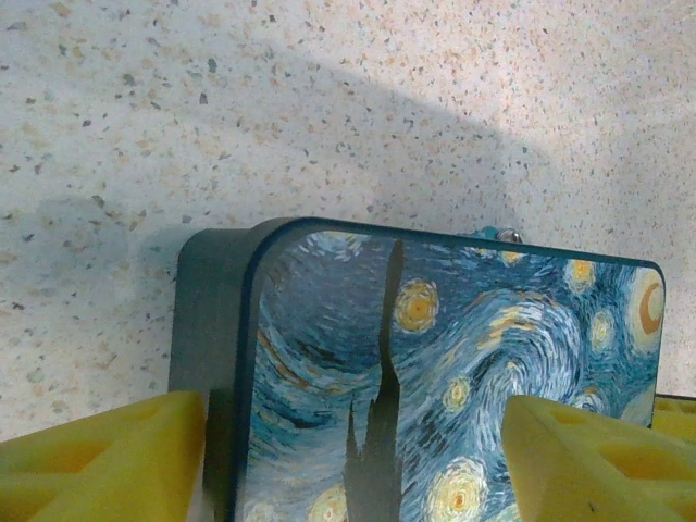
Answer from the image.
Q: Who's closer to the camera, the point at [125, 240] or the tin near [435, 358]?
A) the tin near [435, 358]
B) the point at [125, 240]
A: A
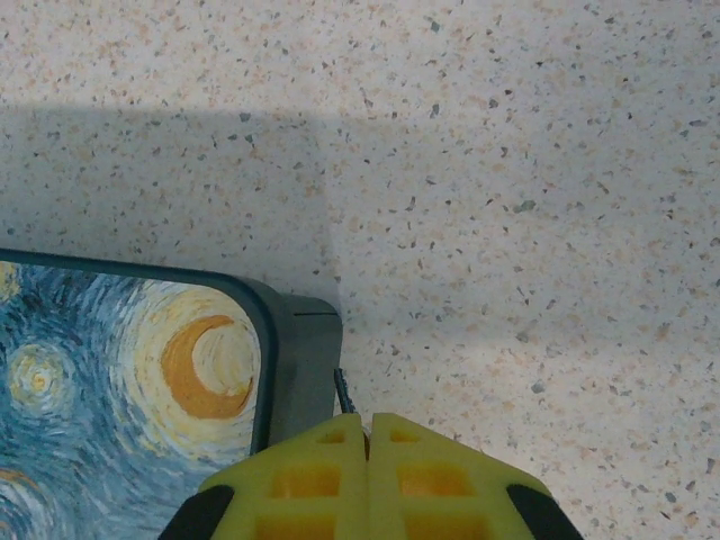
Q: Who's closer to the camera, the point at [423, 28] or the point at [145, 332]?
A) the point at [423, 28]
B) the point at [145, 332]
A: B
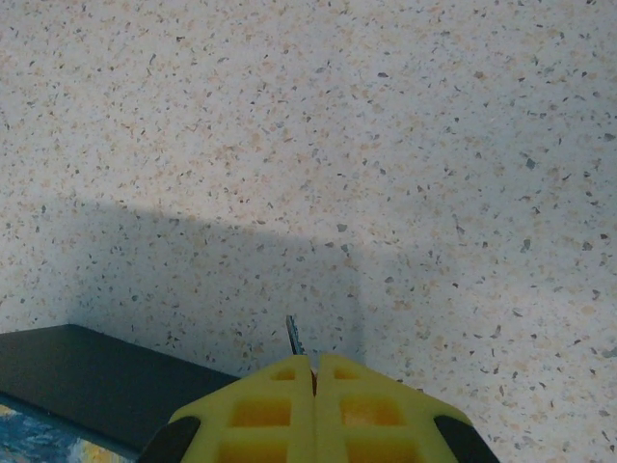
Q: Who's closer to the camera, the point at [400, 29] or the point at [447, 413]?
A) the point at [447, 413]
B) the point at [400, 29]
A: A
